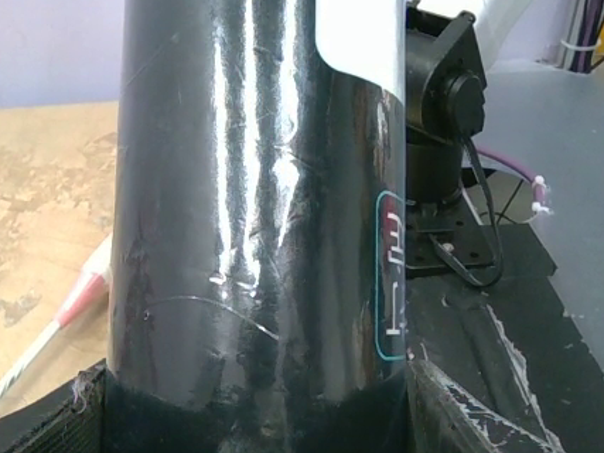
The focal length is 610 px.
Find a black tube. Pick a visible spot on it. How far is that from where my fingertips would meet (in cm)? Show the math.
Where the fingertips would meet: at (272, 376), depth: about 14.8 cm
Black tube: at (256, 429), depth: about 10.3 cm
Forward = object depth - fingertip depth = 10.3 - 14.8 = -4.5 cm
Right of the fingertips: about 0.0 cm
Down from the fingertips: about 0.1 cm
Straight-line distance = sqrt(forward^2 + right^2 + down^2) = sqrt((-4.5)^2 + 0.0^2 + 0.1^2) = 4.5 cm
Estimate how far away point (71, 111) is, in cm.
68.3
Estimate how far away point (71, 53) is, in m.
0.696
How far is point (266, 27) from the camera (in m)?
0.109
